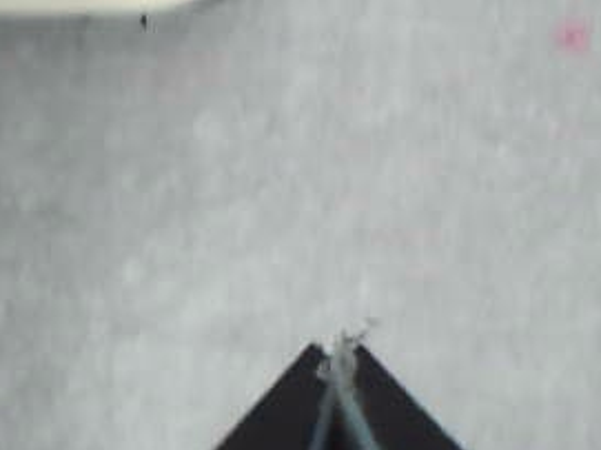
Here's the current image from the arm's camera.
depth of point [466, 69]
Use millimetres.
about 340 millimetres

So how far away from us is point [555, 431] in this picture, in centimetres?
about 31.7 centimetres

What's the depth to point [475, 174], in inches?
about 13.2 inches

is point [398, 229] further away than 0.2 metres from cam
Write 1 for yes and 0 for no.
1

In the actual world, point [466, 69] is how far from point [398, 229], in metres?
about 0.060 metres

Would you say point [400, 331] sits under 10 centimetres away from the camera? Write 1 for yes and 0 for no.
0

